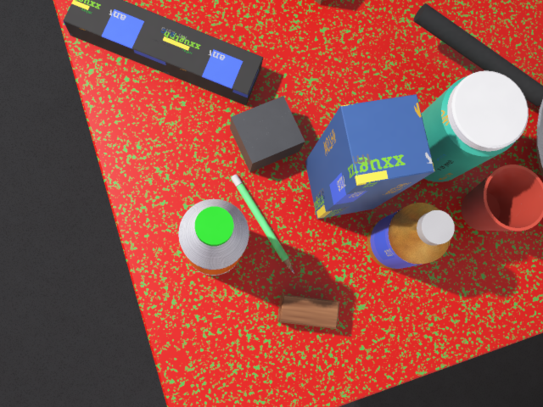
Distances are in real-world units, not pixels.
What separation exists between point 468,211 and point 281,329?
237 mm

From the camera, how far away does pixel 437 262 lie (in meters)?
0.669

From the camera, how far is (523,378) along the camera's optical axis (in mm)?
1286

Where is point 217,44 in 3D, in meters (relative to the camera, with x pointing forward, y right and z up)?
(0.648, -0.056, 0.167)

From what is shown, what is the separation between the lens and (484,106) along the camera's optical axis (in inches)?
21.55

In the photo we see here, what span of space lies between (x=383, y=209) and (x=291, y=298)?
14.6 centimetres

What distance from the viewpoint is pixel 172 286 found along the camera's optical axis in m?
0.639

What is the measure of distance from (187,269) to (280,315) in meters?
0.108

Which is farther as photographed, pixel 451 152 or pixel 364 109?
pixel 451 152

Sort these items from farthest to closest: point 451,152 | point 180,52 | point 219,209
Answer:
point 180,52, point 451,152, point 219,209

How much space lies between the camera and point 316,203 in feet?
2.141

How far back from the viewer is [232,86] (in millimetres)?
642

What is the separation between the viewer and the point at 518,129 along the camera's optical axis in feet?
1.795

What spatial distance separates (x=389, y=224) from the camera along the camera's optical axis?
0.585 metres

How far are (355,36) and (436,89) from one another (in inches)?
4.39

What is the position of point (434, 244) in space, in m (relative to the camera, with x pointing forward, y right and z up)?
(0.534, 0.143, -0.036)
